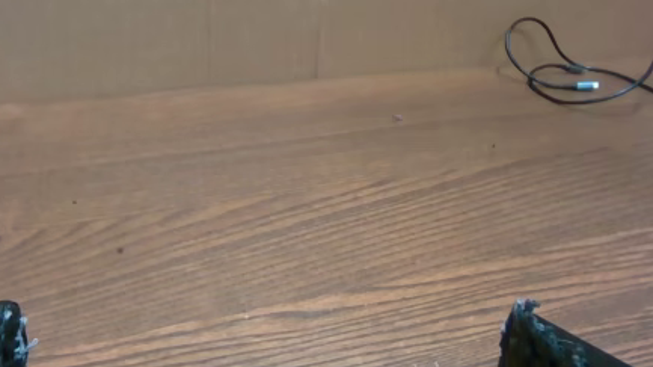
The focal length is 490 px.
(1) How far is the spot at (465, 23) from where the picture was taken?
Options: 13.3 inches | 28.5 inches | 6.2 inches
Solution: 28.5 inches
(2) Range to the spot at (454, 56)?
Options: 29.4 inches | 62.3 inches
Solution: 29.4 inches
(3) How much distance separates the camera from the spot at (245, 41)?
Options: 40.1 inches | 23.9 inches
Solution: 23.9 inches
